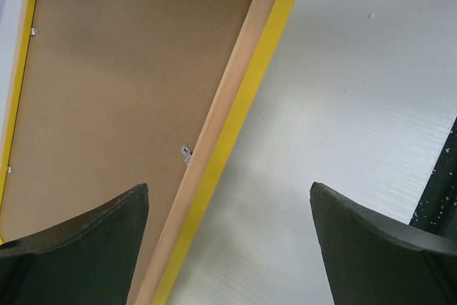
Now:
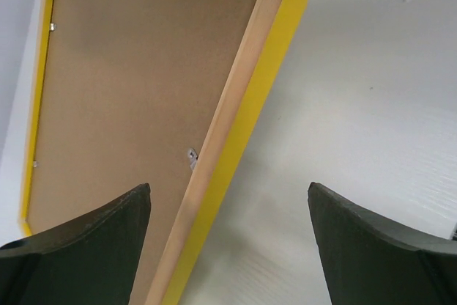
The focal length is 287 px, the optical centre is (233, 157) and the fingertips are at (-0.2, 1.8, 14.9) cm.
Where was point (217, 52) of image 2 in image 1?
[209, 58]
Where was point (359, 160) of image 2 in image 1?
[333, 156]
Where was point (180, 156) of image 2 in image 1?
[174, 152]
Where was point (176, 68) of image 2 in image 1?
[170, 71]
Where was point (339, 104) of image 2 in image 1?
[315, 105]
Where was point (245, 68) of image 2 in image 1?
[239, 71]
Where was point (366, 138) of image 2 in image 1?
[339, 135]
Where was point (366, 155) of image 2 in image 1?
[339, 151]
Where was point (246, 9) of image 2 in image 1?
[236, 22]
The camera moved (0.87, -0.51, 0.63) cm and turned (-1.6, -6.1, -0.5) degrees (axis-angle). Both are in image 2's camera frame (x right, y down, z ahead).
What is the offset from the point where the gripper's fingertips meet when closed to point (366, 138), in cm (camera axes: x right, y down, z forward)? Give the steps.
Match in image 1: (339, 135)
Lens distortion: small, but the parallax is too slight for a reliable depth
Estimated depth ≈ 17.4 cm
Right of the camera = (x - centre x) × depth / focal length = (366 - 233) × 17.4 / 287 = 8.1 cm
Down from the camera = (y - centre y) × depth / focal length = (138 - 157) × 17.4 / 287 = -1.2 cm
From the fingertips = (right, down, depth) - fingertips = (8.1, -1.2, 17.4) - (-0.2, 1.8, 14.9) = (8.3, -3.0, 2.5) cm
Between the fingers? no
